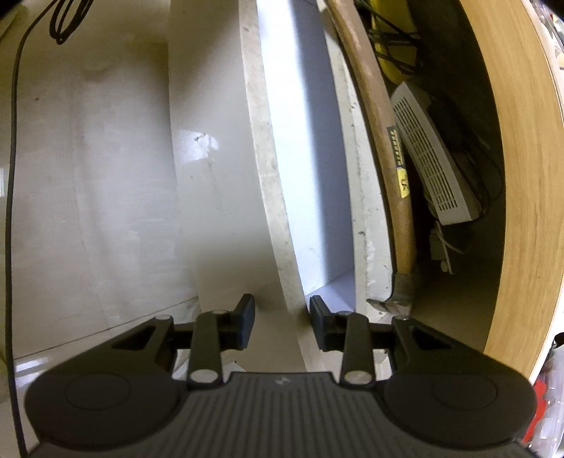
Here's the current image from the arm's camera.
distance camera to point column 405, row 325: 8 centimetres
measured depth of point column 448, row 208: 21 centimetres
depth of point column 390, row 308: 24 centimetres
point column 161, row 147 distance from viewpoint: 27 centimetres
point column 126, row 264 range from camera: 26 centimetres
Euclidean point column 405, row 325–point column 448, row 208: 18 centimetres
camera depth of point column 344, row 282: 32 centimetres
